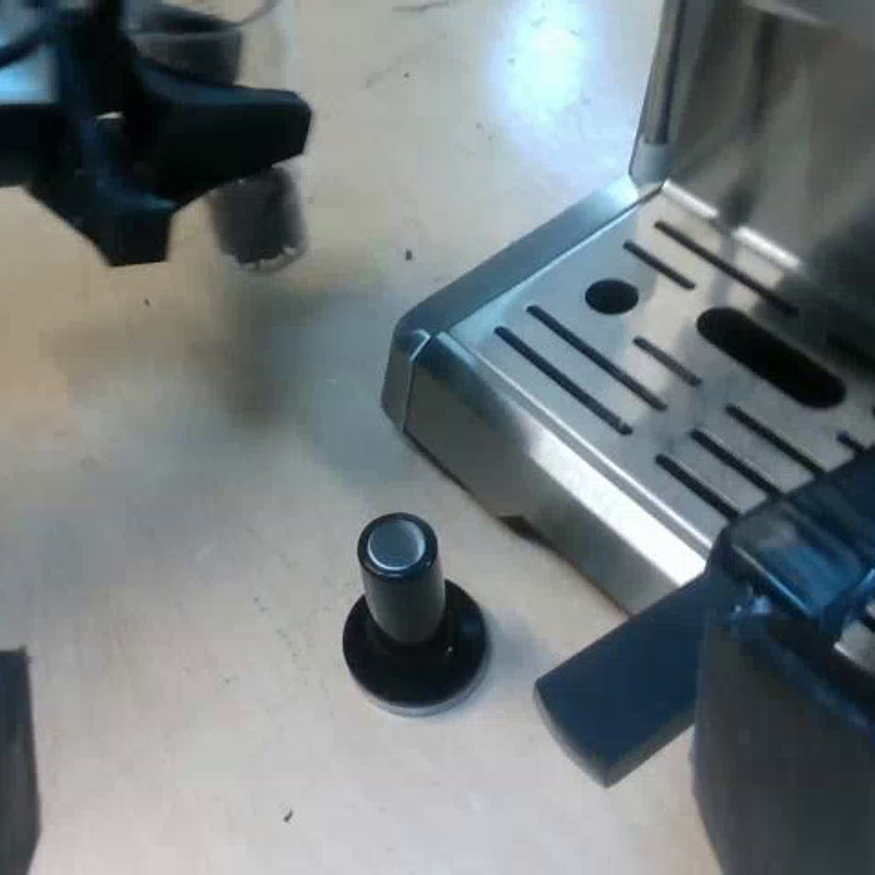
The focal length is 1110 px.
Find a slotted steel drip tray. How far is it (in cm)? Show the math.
Pixel: (624, 396)
Opposite edges: (479, 498), (787, 271)
Size in pixels = √((787 - 479)² + (498 - 271)²) = 383 px
Real size ≈ 13.6 cm
Depth = focal length · real size / size in pixels = 1110 · 13.6 / 383 = 39.4 cm
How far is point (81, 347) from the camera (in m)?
0.507
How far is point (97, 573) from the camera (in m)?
0.430
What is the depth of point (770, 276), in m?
0.401
